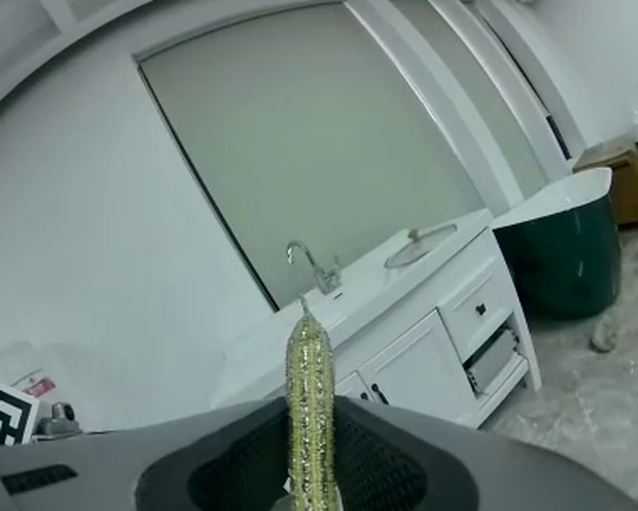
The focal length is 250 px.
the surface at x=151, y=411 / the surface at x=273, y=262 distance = 92.2 cm
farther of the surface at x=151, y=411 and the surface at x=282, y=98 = the surface at x=282, y=98
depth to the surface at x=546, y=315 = 108.1 cm
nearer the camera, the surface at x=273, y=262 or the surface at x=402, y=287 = the surface at x=402, y=287
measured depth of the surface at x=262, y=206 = 127.1 cm
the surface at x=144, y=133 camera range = 101.8 cm
